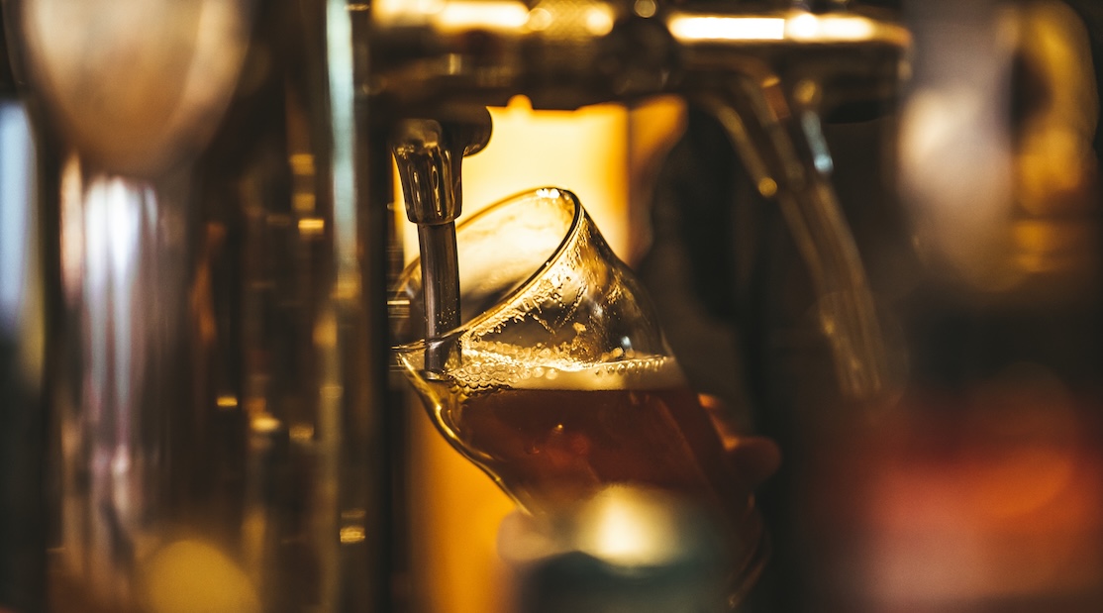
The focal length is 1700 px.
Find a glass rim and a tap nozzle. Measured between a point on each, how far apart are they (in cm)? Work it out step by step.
Glass rim: at (521, 285), depth ≈ 47.9 cm
Tap nozzle: at (438, 214), depth ≈ 49.1 cm
Difference in the image plane ≈ 3.2 cm
Depth difference = 49.1 − 47.9 = 1.2 cm
Straight-line distance = √(difference in the image plane² + depth difference²) = √(3.2² + 1.2²) = 3.4 cm
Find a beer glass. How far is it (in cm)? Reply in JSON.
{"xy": [569, 373], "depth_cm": 48.9}
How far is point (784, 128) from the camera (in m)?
0.583
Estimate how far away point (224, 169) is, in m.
0.498
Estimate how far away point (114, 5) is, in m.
0.493
